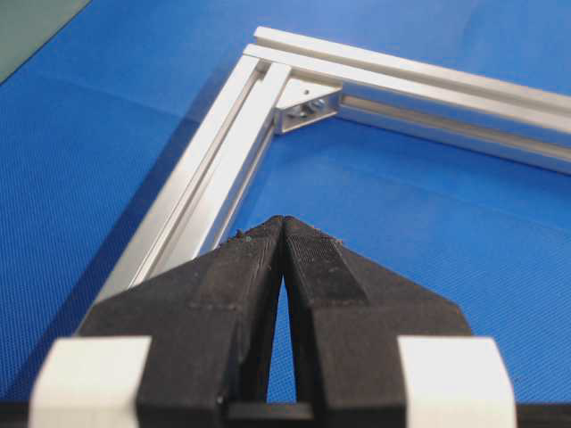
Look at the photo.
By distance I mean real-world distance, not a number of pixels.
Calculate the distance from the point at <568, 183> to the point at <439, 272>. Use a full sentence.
From the point at <568, 183> to the point at <439, 272> it is 100 mm.

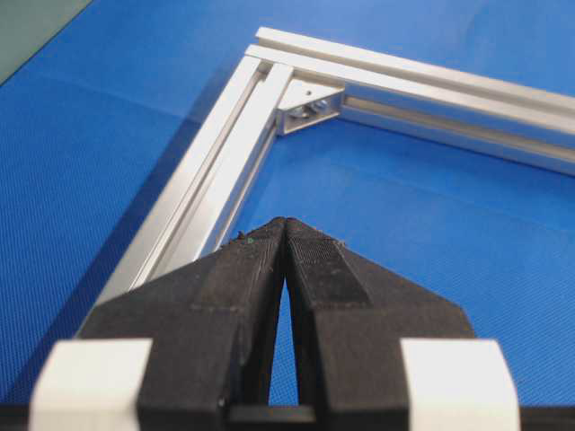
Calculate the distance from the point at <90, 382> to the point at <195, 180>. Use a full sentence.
From the point at <90, 382> to the point at <195, 180> it is 200 mm.

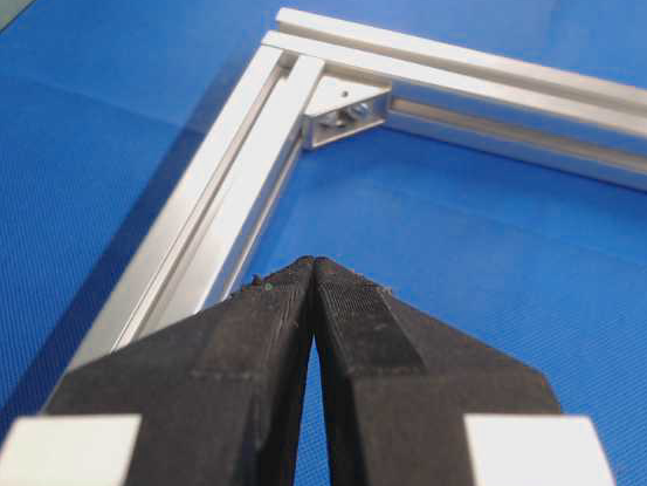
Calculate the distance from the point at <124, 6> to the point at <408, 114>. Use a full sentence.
From the point at <124, 6> to the point at <408, 114> it is 161 mm.

